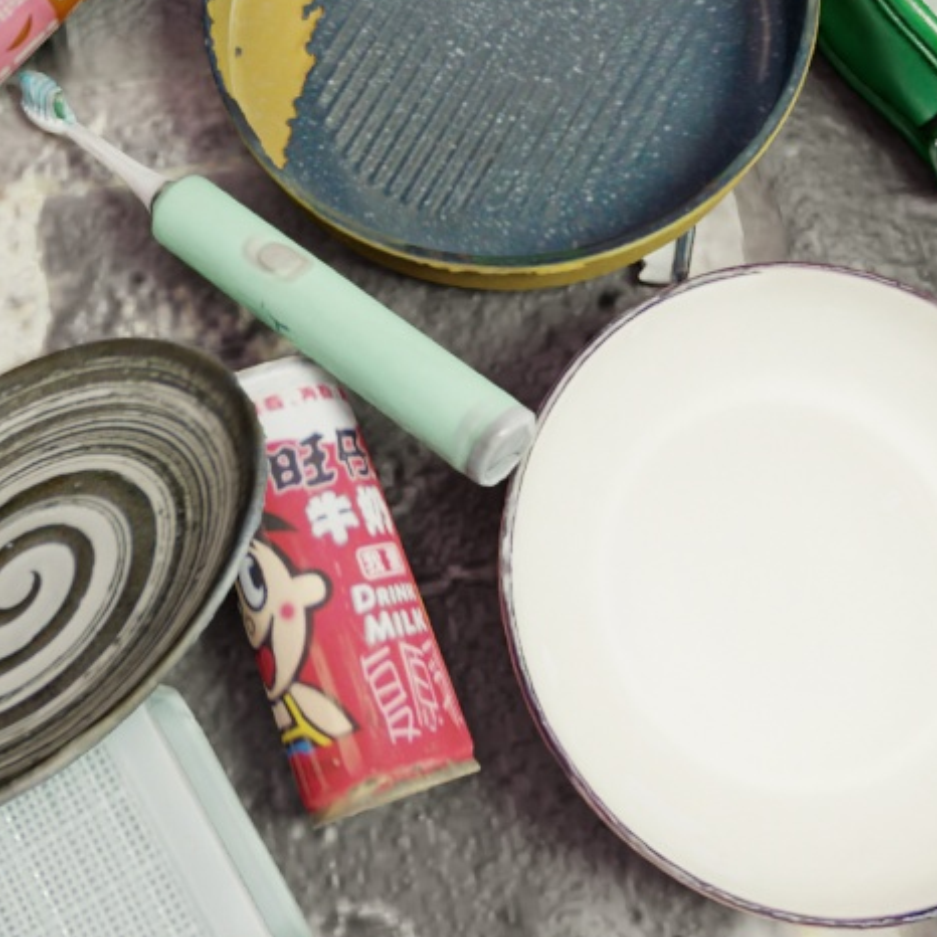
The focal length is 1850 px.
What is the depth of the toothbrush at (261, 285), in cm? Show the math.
Edge pixels: (20, 100), (520, 461)
True size across the view ≈ 19.3 cm
Size in the image = √((520 − 20)² + (461 − 100)²) = 617 px
Distance = focal length × true size / size in the image = 1850 × 19.3 / 617 = 57.9 cm
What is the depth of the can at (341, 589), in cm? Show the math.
Edge pixels: (246, 368), (395, 798)
True size across the view ≈ 13.8 cm
Size in the image = √((395 − 246)² + (798 − 368)²) = 455 px
Distance = focal length × true size / size in the image = 1850 × 13.8 / 455 = 56.1 cm
